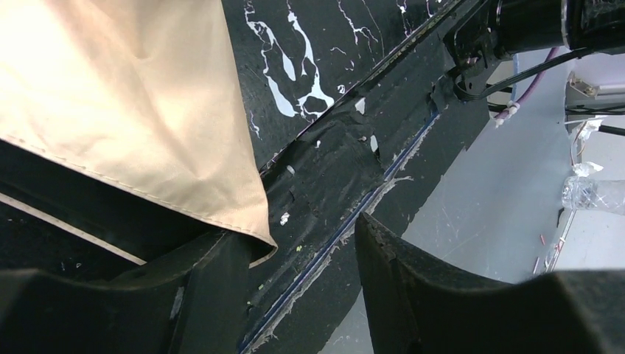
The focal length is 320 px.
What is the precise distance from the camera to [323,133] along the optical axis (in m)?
0.201

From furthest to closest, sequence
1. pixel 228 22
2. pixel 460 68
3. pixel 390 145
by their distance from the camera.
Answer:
pixel 460 68 → pixel 390 145 → pixel 228 22

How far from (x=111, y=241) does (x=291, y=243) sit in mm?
97

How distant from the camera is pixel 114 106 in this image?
0.099m

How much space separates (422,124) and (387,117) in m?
0.049

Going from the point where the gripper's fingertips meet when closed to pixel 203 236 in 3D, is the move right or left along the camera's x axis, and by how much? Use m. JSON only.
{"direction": "left", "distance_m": 0.034}

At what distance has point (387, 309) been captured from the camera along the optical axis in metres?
0.092

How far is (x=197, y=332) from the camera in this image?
80 mm

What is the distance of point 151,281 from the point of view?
0.070 m

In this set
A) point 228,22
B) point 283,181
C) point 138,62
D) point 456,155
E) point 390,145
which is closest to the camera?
point 138,62

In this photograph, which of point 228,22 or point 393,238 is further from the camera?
point 228,22

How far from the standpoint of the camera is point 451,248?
33.0 centimetres

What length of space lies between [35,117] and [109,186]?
0.040 m

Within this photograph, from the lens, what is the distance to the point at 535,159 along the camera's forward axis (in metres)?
0.480

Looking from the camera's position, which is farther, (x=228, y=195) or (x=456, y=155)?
(x=456, y=155)

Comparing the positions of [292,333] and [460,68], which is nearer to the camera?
[292,333]

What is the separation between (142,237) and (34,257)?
1.42 inches

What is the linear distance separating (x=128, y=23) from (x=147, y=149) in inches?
1.71

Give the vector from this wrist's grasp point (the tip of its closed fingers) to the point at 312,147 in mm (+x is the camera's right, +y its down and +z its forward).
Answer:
(6, -38, 48)

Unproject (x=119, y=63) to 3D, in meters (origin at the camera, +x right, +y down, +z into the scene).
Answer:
(-0.060, -0.038, 0.101)

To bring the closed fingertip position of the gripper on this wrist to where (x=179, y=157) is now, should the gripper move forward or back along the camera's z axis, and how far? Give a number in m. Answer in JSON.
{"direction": "back", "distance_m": 0.041}

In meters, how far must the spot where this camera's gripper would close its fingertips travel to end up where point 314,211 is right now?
0.054

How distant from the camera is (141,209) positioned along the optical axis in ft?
0.433

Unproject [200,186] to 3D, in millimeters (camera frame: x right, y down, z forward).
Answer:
(-38, 2, 114)

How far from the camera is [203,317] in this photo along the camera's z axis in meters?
0.085

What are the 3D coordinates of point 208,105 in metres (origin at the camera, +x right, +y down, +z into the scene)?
(-0.037, -0.028, 0.120)

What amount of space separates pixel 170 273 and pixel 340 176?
0.149 meters
